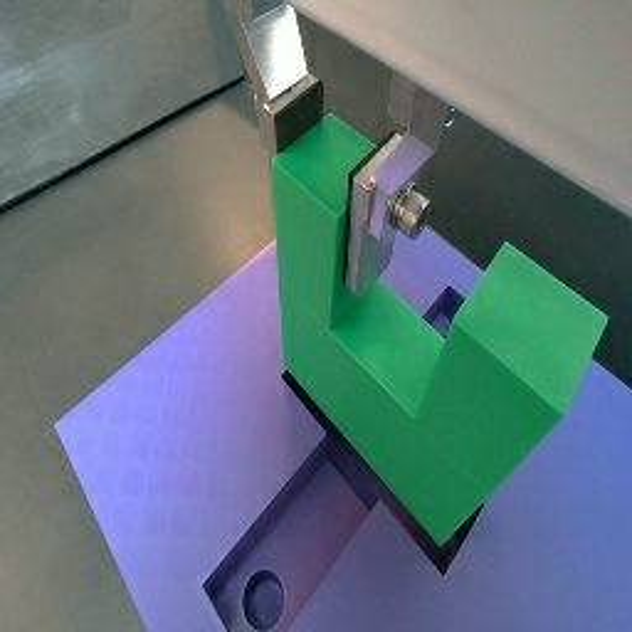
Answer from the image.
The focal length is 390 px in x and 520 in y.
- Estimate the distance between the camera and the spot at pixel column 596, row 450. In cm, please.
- Around 18.9 centimetres.
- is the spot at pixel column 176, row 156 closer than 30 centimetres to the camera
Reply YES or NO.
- NO.
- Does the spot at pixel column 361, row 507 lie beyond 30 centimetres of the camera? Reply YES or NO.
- NO.
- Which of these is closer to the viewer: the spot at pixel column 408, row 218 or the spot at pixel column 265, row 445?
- The spot at pixel column 408, row 218.
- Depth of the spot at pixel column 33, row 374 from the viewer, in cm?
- Around 26.9 centimetres.
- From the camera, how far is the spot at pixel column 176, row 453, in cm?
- Around 18.6 centimetres.
